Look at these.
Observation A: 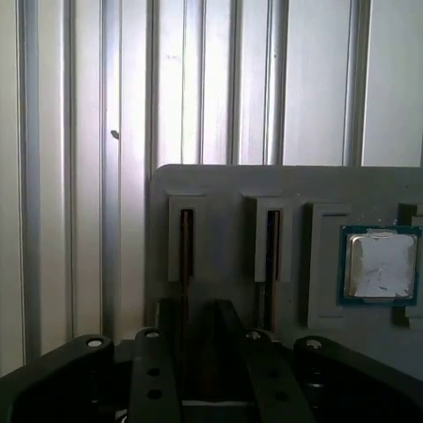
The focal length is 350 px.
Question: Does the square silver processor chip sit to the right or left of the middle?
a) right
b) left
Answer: a

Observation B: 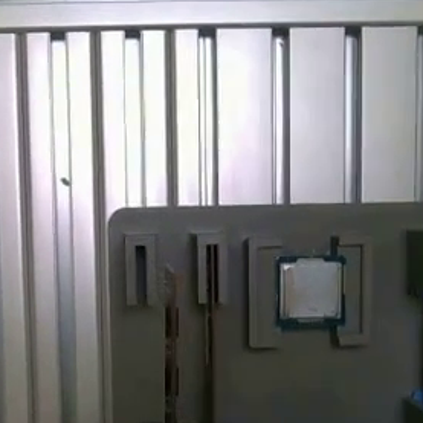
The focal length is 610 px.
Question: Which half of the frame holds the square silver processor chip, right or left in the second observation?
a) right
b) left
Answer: a

